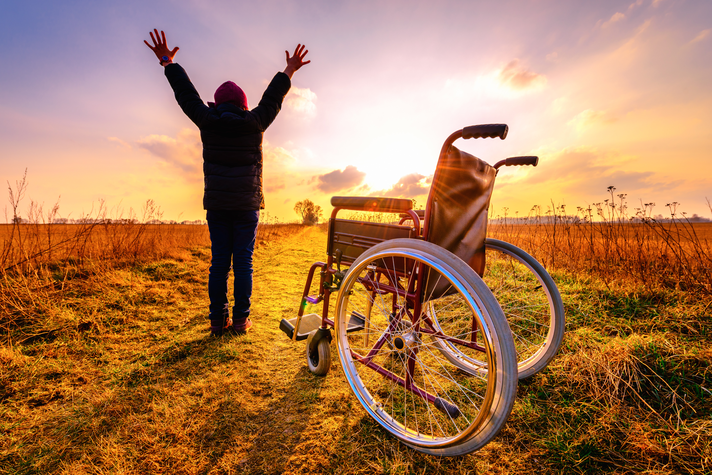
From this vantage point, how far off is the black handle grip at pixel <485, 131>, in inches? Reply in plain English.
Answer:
The estimated depth of the black handle grip at pixel <485, 131> from the camera is 27.3 inches.
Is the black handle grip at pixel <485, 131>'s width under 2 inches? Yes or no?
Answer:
Yes.
